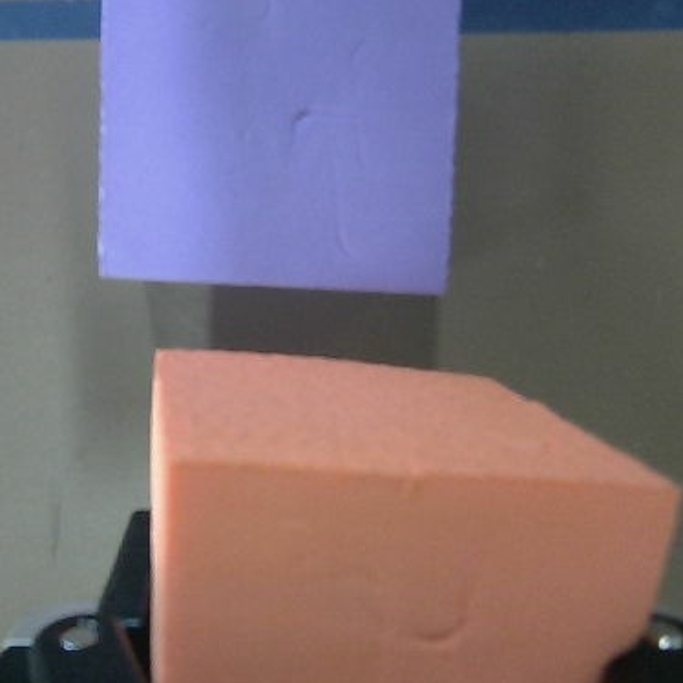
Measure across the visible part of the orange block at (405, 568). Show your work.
Physical span ≈ 5.6 cm
Edge pixels: (154, 568), (661, 568)
Span in pixels = 661 - 154 = 507 px
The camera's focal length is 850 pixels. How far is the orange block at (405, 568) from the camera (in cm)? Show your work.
Distance = focal length × physical span / span in pixels = 850 × 5.6 / 507 = 9.4 cm
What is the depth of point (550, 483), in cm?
9.2
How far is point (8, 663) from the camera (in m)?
0.105
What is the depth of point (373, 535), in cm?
9.1
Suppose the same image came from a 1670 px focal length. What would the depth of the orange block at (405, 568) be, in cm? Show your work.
Distance = focal length × physical span / span in pixels = 1670 × 5.6 / 507 = 18.4 cm
